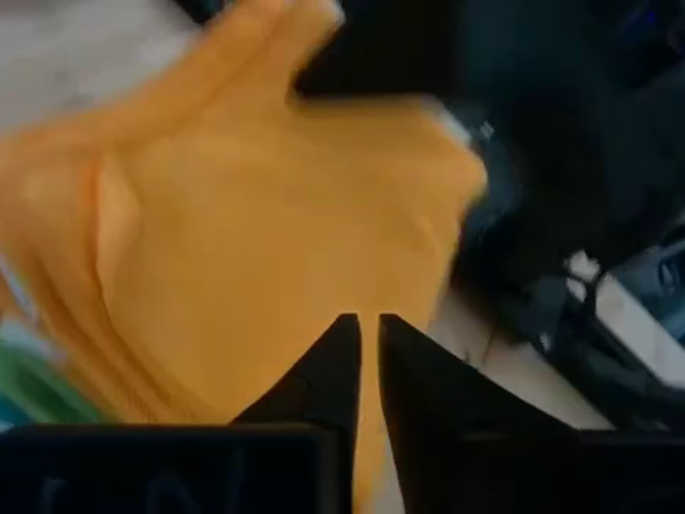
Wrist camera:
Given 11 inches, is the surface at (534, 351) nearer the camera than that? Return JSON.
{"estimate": false}
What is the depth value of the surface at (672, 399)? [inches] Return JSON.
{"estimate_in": 14.1}
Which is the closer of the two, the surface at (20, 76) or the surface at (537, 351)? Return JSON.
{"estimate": "surface at (20, 76)"}
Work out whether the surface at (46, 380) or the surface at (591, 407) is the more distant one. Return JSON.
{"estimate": "surface at (591, 407)"}
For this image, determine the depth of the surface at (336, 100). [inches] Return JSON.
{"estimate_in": 6.7}
